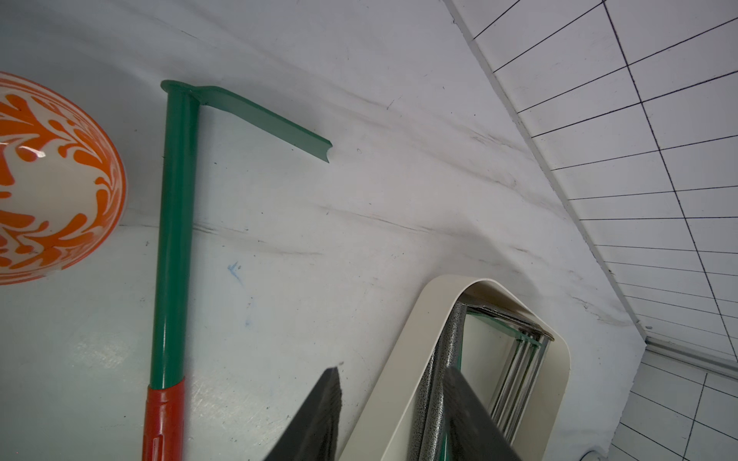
[request] Gust hitting the green shaft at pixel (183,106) on its centre-facing side: would it move right or left in the photo?
Options: right | left
[reply] left
[request] After flipping this image so top swaps with bottom, is the green shaft on the right or left?
Options: left | right
[reply] left
